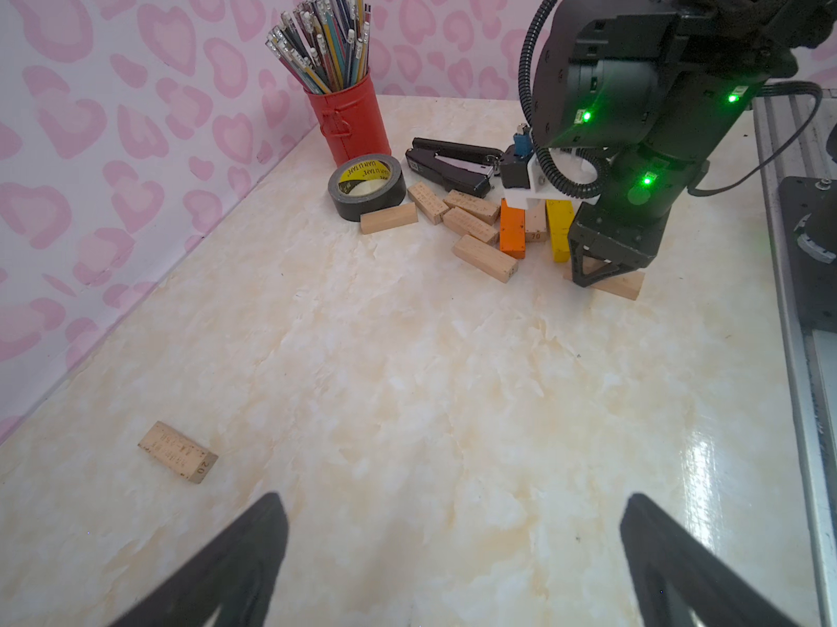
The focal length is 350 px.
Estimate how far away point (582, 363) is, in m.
0.33
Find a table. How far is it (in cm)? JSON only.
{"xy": [397, 380], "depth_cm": 34.2}
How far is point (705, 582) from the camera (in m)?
0.06
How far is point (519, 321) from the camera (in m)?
0.36
